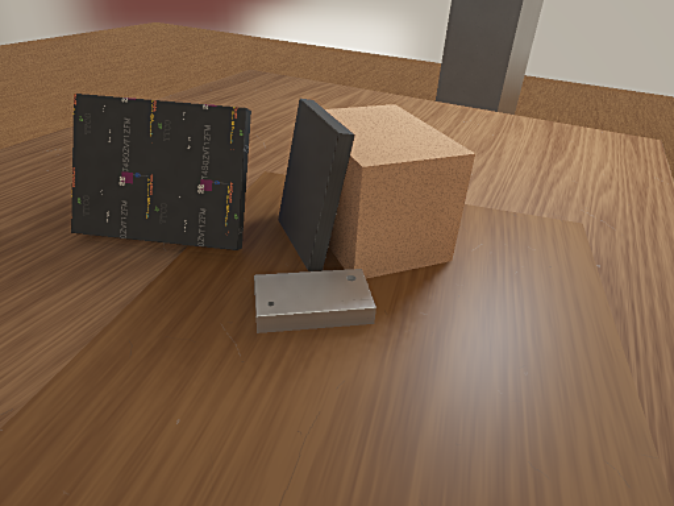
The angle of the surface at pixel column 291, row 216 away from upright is 10°.
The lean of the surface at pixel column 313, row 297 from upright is 90°.
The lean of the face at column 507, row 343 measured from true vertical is 90°.
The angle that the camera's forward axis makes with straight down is 57°.
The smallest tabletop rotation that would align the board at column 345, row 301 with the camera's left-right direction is 10°.
